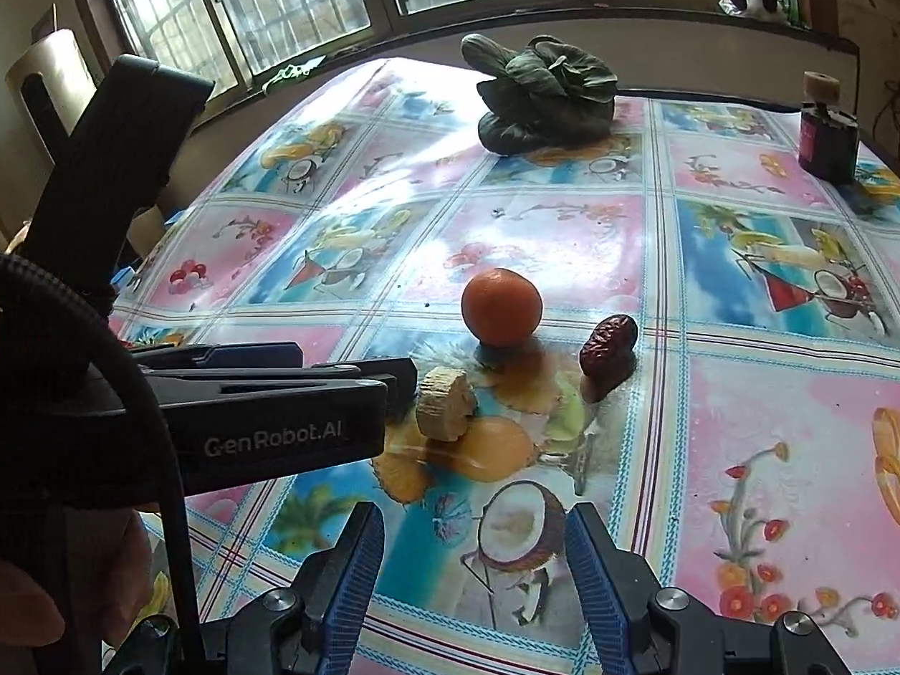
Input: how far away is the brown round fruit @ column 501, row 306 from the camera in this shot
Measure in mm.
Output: ~180 millimetres
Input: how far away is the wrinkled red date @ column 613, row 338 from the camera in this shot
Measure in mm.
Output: ~169 millimetres
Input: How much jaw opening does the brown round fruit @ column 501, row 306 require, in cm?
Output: ~3.5 centimetres
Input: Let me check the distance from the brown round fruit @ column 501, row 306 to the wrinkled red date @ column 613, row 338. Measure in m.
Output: ~0.048 metres
